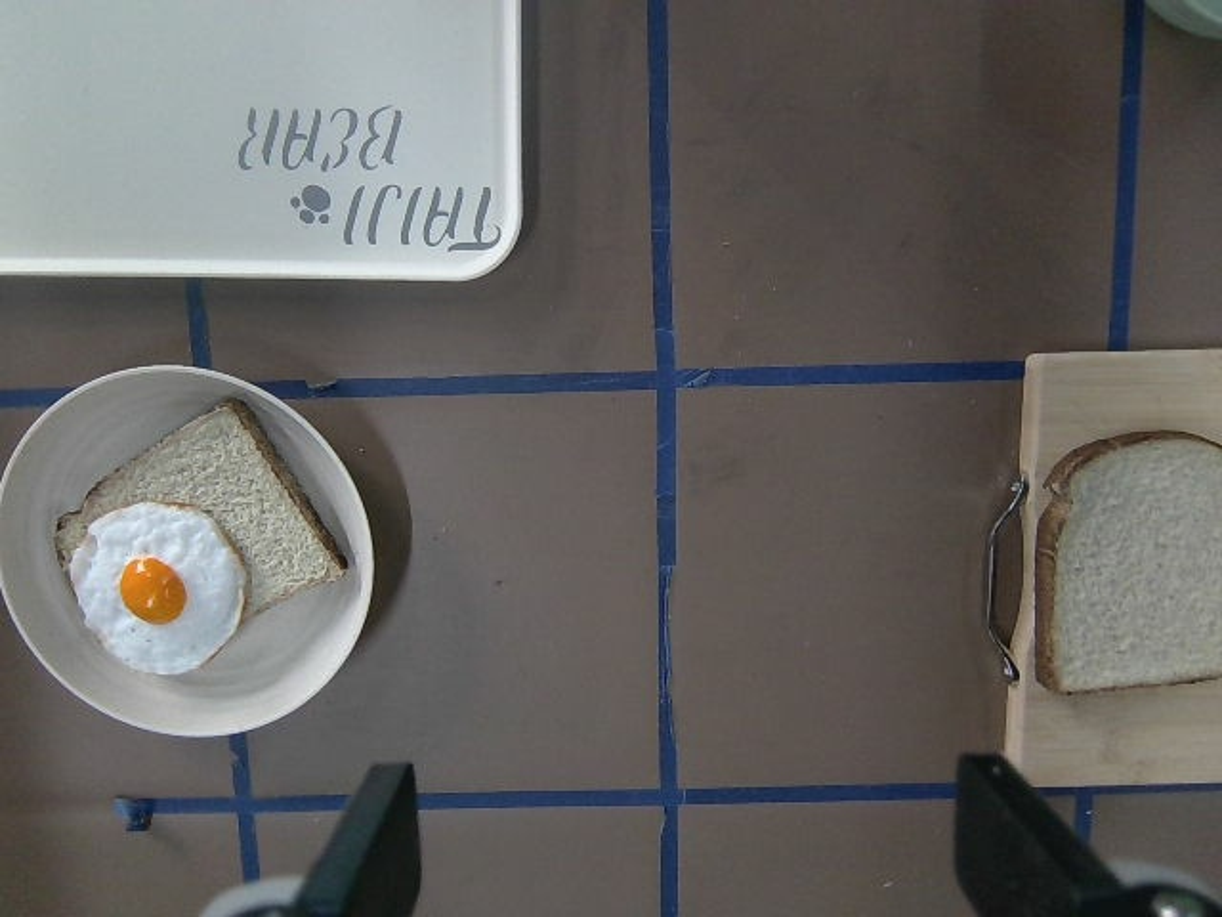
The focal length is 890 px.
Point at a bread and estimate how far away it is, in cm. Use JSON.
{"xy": [1131, 524], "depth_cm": 45.4}
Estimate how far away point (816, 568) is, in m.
0.483
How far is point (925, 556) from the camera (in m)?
0.482
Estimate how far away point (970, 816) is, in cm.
13.9
